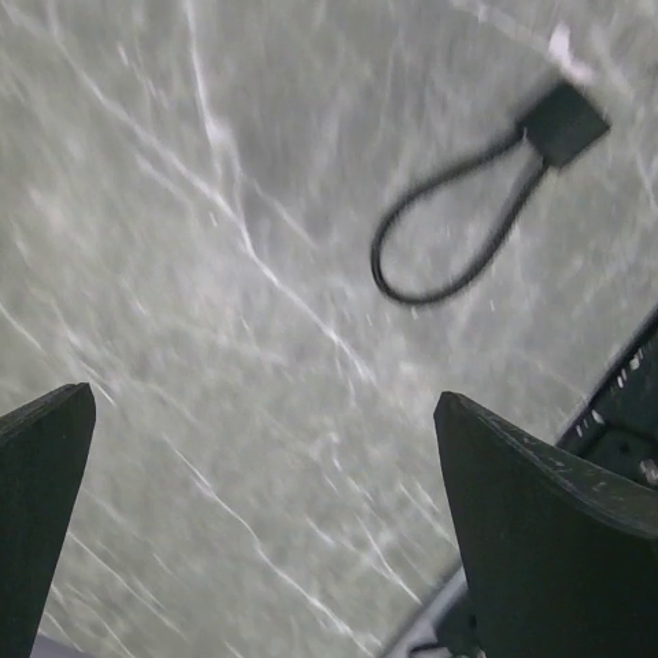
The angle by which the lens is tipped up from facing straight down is 20°.
